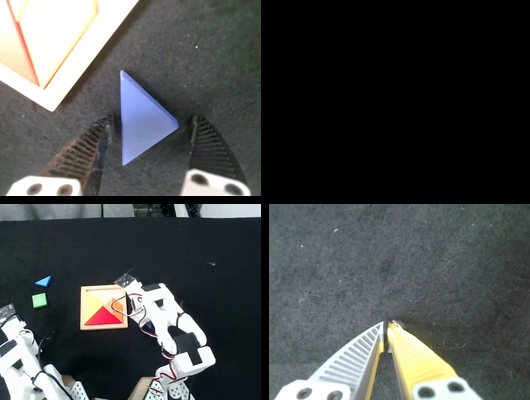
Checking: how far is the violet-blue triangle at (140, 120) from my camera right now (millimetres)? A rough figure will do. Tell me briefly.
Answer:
110 mm or so.
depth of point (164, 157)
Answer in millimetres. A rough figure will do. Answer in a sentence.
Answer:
I'd estimate 132 mm.
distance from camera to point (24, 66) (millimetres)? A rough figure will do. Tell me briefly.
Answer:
95 mm or so.
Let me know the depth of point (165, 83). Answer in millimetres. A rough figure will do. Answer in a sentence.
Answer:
I'd say 106 mm.
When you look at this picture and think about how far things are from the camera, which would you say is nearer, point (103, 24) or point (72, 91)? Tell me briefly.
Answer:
Point (103, 24), I think.
